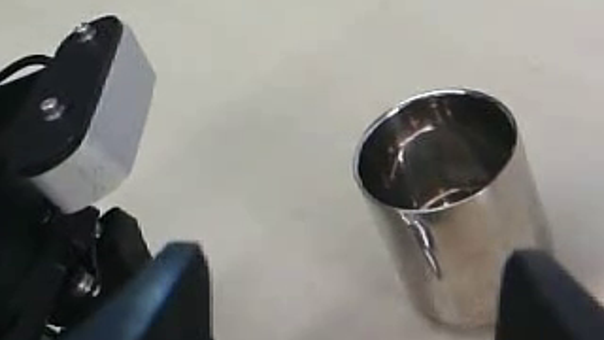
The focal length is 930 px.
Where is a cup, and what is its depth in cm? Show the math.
Position in the image: (442, 172)
Opposite edges: (386, 241), (531, 175)
Size in pixels = sqrt((531 - 386)^2 + (241 - 175)^2) = 159 px
Physical size: about 6.1 cm
Depth = focal length * physical size / size in pixels = 930 * 6.1 / 159 = 35.7 cm
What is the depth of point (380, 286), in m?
0.420
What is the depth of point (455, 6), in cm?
55.8
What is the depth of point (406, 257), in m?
0.366
